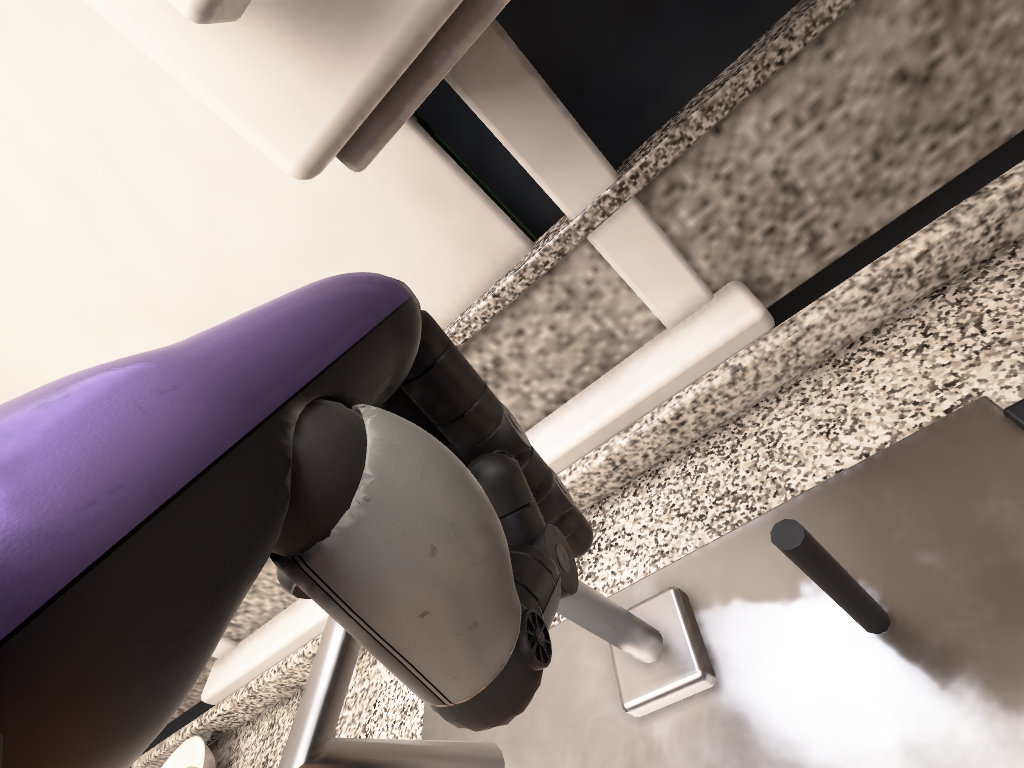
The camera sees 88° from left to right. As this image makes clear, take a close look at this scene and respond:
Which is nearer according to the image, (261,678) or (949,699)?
(949,699)

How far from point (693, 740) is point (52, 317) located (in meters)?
0.953

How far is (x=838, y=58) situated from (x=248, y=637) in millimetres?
1498

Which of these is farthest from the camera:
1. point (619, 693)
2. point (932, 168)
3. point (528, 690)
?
point (932, 168)

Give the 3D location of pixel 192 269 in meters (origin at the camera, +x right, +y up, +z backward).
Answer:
(-0.431, 0.154, -0.716)

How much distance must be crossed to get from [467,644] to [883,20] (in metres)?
0.764

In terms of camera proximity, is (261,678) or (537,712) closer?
(537,712)

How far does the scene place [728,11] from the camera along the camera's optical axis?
65.1 cm

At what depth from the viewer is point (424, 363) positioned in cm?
21.9

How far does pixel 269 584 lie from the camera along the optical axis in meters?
1.117

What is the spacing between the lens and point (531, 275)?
0.719 m

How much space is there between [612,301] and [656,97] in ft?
0.891

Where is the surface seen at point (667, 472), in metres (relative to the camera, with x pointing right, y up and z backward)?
(0.208, -0.119, -0.711)

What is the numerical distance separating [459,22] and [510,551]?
318 mm

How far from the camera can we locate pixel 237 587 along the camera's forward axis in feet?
0.322

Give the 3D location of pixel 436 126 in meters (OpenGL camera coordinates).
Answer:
(-0.101, 0.344, -0.710)

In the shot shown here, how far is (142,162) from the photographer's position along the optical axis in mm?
635

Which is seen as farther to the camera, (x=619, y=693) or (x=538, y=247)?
(x=538, y=247)

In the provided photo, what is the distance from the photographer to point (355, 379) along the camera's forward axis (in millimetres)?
149

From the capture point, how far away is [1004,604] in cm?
39.8

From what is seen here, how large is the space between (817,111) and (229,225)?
73.8 cm

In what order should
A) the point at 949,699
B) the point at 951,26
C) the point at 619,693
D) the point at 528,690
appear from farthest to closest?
the point at 951,26 > the point at 619,693 > the point at 949,699 > the point at 528,690

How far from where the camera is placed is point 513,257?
729 mm
